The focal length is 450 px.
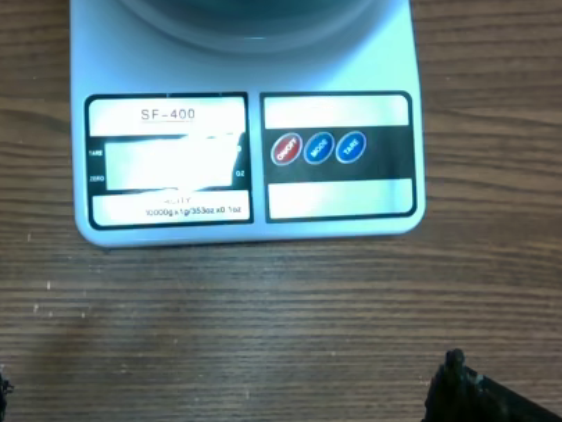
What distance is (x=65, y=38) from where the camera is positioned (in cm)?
20.3

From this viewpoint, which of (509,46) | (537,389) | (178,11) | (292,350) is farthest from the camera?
(509,46)

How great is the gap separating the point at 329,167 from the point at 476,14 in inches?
5.05

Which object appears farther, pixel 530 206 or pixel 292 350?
pixel 530 206

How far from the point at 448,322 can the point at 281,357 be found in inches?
3.21

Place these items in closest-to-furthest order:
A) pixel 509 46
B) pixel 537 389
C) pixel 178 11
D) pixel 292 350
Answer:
pixel 178 11
pixel 292 350
pixel 537 389
pixel 509 46

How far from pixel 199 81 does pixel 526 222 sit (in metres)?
0.173

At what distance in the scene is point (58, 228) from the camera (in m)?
0.188

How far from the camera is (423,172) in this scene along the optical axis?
21.1 centimetres

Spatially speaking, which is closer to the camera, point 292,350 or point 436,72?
point 292,350

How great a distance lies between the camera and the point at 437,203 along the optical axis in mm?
229

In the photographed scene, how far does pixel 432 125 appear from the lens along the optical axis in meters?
0.236

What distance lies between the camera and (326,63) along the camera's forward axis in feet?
0.667

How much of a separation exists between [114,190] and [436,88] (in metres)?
0.167

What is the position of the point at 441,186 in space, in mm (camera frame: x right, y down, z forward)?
(77, -12, 231)

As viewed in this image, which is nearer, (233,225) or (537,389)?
(233,225)

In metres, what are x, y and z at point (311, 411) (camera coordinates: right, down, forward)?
(0.013, 0.088, 0.198)

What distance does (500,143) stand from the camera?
0.796ft

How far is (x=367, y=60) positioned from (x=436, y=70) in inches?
2.08

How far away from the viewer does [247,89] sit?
0.194m

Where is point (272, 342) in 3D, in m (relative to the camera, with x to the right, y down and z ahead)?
(-0.004, 0.058, 0.200)

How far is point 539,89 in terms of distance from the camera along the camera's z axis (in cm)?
25.3

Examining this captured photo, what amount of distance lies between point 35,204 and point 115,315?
0.199 feet
